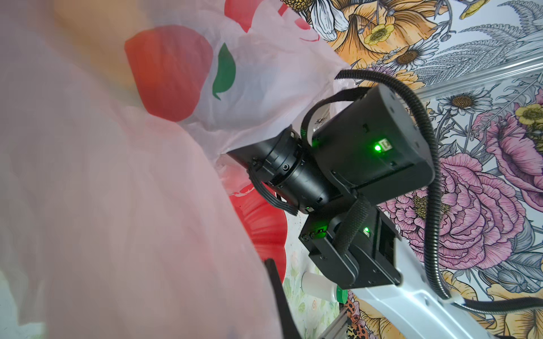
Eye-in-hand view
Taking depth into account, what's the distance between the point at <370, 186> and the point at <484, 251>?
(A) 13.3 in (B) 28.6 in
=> (B) 28.6 in
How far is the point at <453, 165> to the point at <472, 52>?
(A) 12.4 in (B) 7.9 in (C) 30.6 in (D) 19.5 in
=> (A) 12.4 in
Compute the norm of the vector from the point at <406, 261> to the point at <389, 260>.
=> 1.1 in
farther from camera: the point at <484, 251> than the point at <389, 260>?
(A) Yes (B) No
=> (A) Yes
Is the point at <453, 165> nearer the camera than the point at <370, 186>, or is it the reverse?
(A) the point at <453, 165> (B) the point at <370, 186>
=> (B) the point at <370, 186>
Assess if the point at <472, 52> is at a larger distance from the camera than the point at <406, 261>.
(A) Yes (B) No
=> (A) Yes
